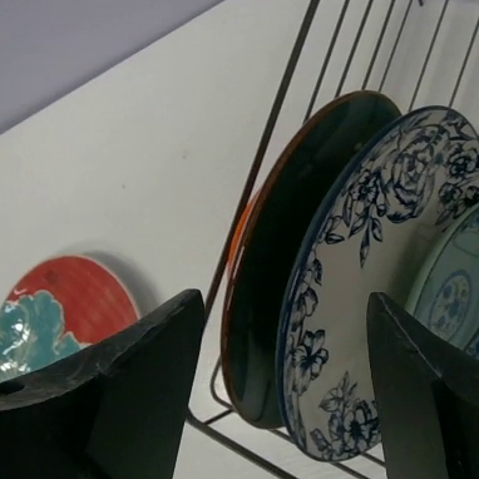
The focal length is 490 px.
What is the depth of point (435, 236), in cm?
32.5
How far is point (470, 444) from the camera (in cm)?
6.0
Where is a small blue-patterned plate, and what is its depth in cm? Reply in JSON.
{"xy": [473, 284], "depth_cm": 33.5}
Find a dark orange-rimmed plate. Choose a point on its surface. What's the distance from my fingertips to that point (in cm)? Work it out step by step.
Where the fingertips would meet: pixel (282, 304), depth ≈ 14.9 cm
Dark orange-rimmed plate: pixel (280, 284), depth ≈ 24.0 cm
Ahead = object depth − fingertip depth = 24.0 − 14.9 = 9.1 cm
Right of the fingertips ≈ -0.5 cm
Down from the fingertips ≈ 0.2 cm
Distance = √(ahead² + right² + down²) = √(9.1² + (-0.5)² + 0.2²) = 9.1 cm
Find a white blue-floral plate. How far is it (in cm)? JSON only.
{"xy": [379, 270], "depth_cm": 28.6}
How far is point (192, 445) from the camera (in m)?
0.458
